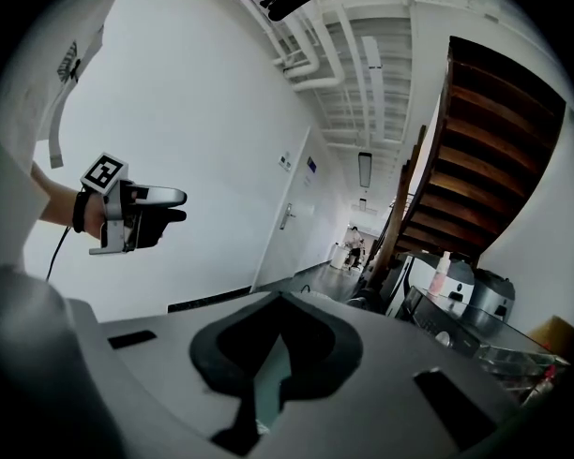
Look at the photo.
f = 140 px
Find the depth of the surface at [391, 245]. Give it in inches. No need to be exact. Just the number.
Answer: 66
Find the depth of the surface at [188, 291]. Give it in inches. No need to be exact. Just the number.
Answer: 35
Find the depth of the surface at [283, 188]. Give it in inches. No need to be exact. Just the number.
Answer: 57
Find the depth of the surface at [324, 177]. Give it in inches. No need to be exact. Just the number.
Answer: 89
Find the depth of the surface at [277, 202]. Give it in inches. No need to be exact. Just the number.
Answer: 57
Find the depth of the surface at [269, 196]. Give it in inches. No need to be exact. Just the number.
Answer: 52
